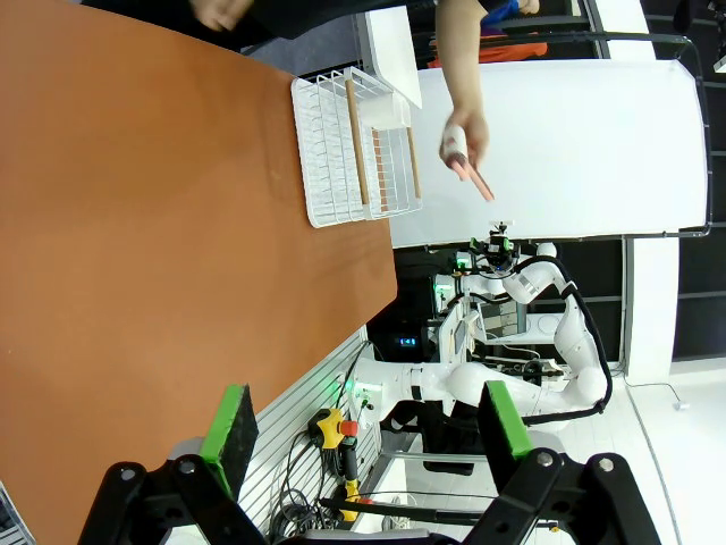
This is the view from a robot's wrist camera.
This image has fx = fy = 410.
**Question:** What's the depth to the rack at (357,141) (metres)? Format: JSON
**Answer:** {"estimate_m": 0.733}

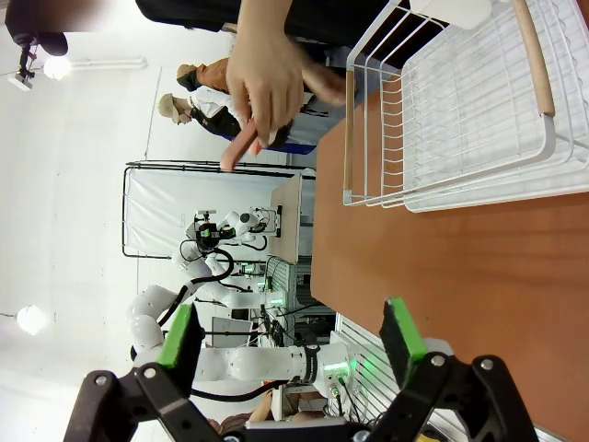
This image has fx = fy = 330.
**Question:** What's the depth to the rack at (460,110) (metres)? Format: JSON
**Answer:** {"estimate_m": 0.481}

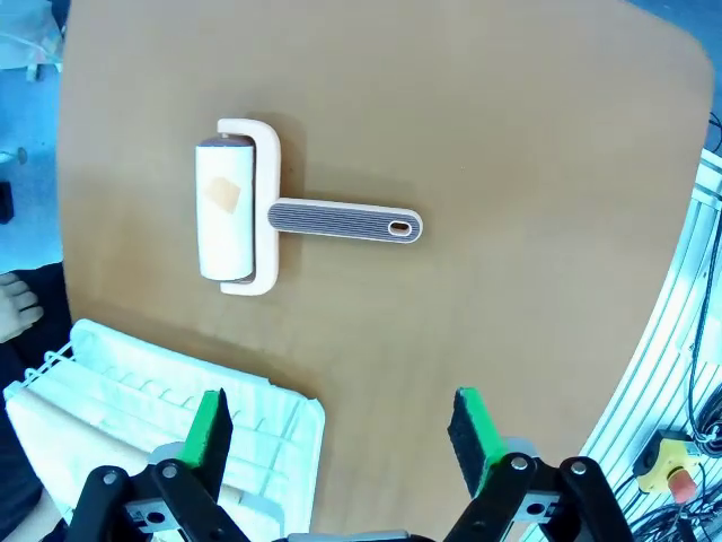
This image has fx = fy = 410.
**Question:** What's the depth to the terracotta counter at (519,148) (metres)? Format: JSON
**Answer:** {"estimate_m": 0.281}

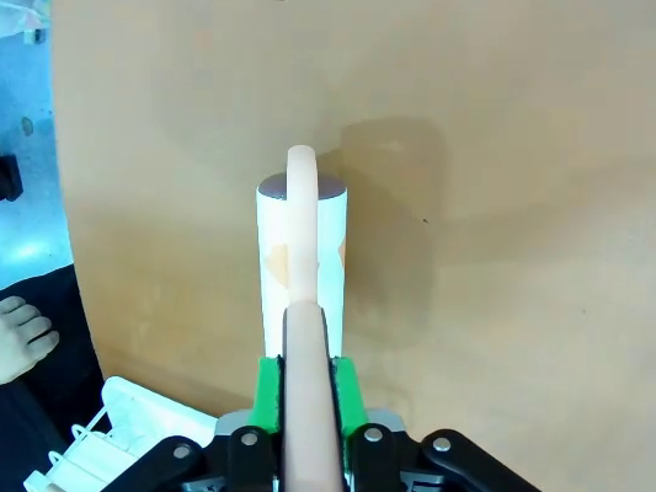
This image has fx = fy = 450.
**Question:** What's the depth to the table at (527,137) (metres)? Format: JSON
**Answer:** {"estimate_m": 0.196}

